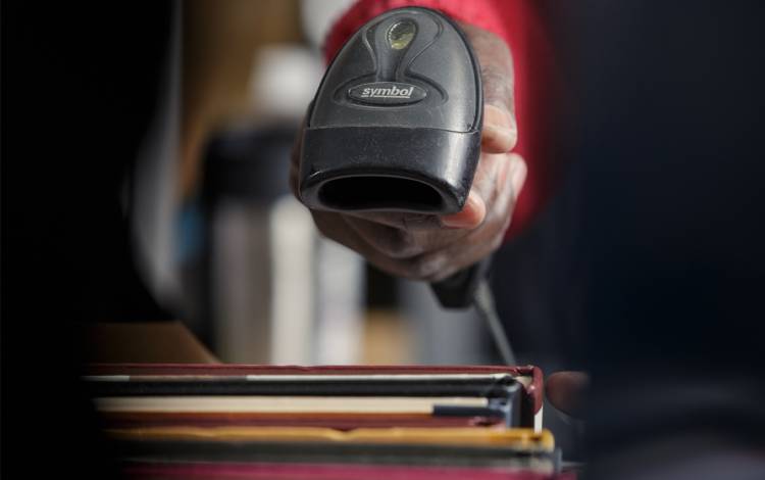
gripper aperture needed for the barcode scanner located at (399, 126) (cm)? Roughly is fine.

approximately 7 cm

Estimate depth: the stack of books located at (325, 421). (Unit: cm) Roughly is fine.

approximately 54 cm

